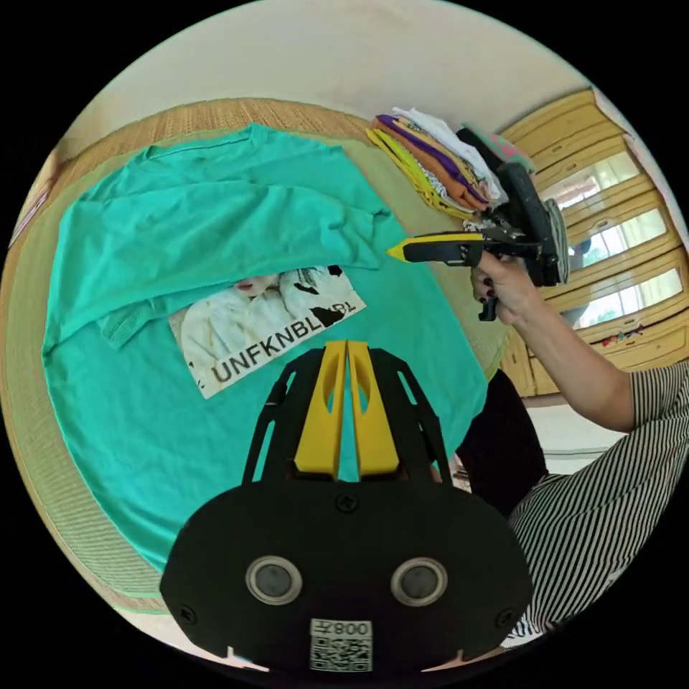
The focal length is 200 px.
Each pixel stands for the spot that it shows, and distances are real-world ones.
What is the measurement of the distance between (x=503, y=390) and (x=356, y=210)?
572 millimetres

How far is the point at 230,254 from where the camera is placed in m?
0.216

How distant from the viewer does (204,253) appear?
19.9cm

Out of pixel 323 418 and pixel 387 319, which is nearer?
pixel 323 418

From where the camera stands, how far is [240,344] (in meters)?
0.213

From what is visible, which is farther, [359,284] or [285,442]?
[359,284]

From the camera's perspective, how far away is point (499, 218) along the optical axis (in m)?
0.698

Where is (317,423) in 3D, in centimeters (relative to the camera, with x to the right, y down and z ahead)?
(-1.1, 2.9, 7.5)

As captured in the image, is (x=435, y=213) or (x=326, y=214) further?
(x=435, y=213)

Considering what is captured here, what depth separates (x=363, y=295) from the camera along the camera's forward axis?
1.014ft

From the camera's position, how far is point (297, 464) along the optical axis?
61 mm

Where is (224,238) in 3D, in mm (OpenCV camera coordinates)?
(-161, -146, 214)

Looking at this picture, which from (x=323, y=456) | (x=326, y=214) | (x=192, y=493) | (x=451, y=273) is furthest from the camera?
(x=451, y=273)

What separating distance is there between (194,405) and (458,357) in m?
0.476

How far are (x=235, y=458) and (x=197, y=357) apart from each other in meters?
0.120

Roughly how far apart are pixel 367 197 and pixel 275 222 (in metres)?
0.224

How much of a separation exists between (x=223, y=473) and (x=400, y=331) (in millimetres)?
326

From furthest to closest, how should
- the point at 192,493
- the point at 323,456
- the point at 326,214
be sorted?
the point at 326,214 → the point at 192,493 → the point at 323,456

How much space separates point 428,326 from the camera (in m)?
0.373

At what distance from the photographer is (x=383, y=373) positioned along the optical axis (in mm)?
97

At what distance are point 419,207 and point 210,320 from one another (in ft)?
1.907

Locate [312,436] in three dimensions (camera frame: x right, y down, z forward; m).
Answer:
(-0.012, 0.032, 0.070)

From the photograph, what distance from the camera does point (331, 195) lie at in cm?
31.4
